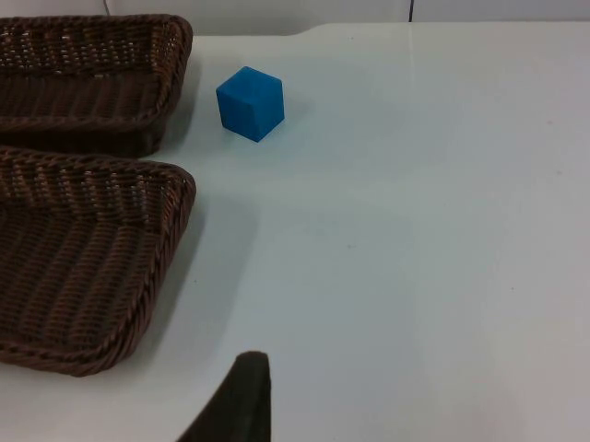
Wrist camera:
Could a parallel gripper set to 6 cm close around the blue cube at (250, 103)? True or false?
False
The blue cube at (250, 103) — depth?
Approximately 55 cm
